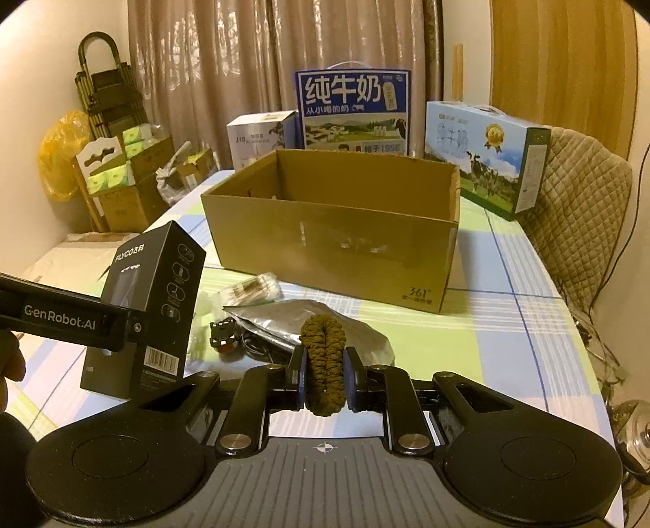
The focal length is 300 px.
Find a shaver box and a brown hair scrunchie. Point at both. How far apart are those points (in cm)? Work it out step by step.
Shaver box: at (154, 273), depth ≈ 17.8 cm
Brown hair scrunchie: at (321, 332), depth ≈ 12.5 cm
Difference in the image plane ≈ 11.4 cm
Depth difference = 17.8 − 12.5 = 5.3 cm
Total distance = √(difference in the image plane² + depth difference²) = √(11.4² + 5.3²) = 12.6 cm
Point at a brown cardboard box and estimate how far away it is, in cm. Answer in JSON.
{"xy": [366, 226], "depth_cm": 32.0}
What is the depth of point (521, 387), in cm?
26.2
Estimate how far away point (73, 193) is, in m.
1.123
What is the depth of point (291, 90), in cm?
134.9
